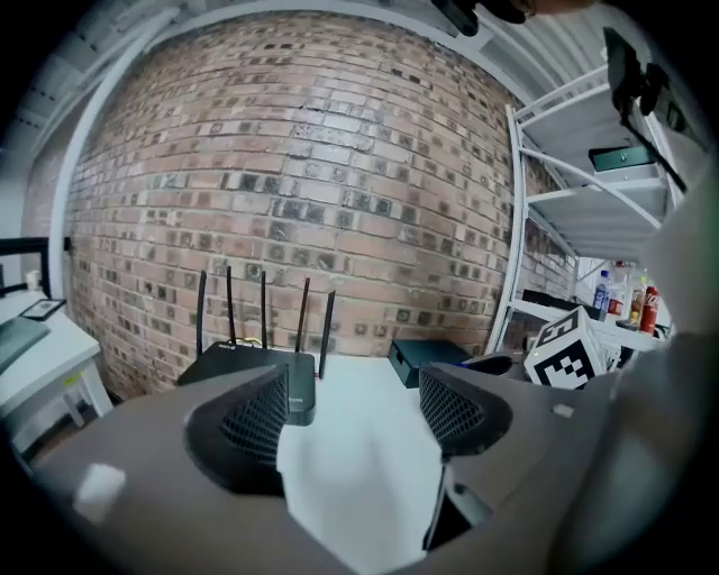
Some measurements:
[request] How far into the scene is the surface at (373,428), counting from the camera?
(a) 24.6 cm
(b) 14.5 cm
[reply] a
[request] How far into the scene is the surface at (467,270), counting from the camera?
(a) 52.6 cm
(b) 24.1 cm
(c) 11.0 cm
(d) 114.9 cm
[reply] a
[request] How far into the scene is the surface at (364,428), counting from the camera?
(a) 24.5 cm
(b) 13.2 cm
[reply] a
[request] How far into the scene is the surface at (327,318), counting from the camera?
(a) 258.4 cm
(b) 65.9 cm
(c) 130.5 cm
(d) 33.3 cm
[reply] d
